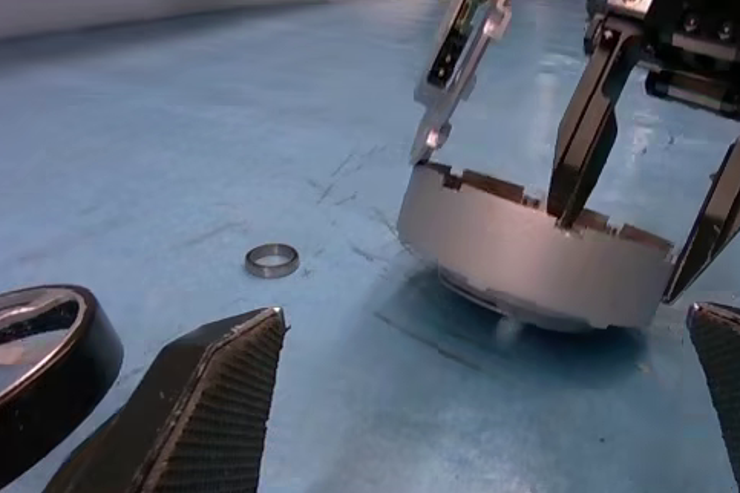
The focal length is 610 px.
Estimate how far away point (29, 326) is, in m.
0.155
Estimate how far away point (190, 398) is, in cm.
7.1
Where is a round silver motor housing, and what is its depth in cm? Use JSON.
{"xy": [593, 274], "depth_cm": 17.6}
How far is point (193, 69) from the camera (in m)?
0.484
